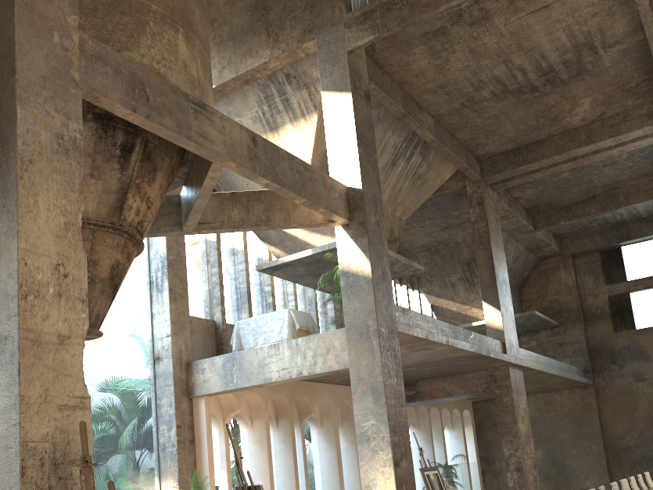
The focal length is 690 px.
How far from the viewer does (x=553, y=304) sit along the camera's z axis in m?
26.0

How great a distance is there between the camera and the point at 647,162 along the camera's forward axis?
2017 centimetres

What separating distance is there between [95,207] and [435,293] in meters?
17.8

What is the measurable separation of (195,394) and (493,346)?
24.6ft

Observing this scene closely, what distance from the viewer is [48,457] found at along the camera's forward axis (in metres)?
4.75

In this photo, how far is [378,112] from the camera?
15386mm

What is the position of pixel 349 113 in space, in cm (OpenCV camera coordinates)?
(40, -223, 1233)

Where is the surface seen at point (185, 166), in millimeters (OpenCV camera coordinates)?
(-2141, -1177, 10662)

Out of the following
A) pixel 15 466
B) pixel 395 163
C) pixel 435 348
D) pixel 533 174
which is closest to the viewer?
pixel 15 466

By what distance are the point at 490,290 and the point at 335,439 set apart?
552cm

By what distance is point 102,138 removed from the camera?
855cm

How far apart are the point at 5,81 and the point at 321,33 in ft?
27.2

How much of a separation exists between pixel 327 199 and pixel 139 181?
331 centimetres

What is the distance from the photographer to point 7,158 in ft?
17.6

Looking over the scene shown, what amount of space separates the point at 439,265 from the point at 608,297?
21.6ft

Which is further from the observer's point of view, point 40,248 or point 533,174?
point 533,174

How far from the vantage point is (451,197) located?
19.7 m

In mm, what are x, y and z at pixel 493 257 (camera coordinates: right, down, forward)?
(4331, 354, 18063)

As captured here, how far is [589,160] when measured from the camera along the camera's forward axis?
18.2m

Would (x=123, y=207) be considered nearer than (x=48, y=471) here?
No

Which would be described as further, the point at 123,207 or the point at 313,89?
the point at 313,89

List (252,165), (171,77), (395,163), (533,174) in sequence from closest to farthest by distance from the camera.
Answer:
(171,77) < (252,165) < (395,163) < (533,174)

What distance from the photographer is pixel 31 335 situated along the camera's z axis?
4931mm
